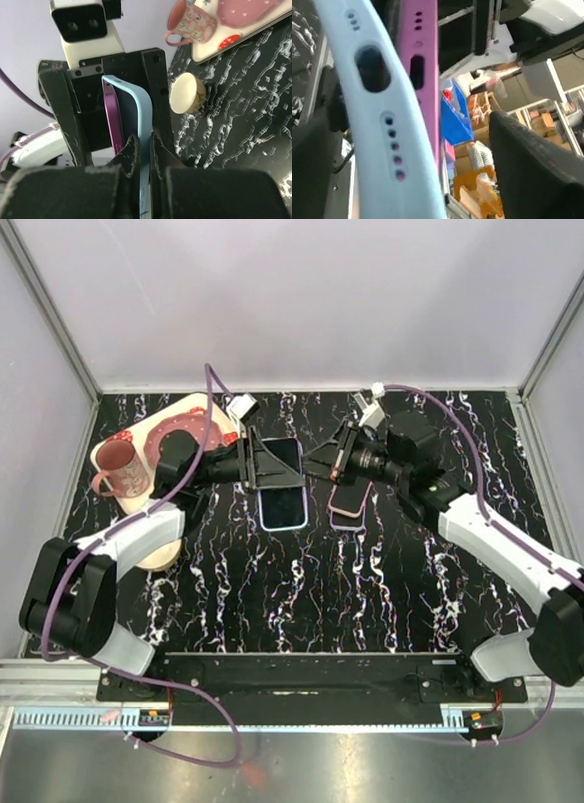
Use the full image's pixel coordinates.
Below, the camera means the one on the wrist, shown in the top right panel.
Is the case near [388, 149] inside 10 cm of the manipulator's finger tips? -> yes
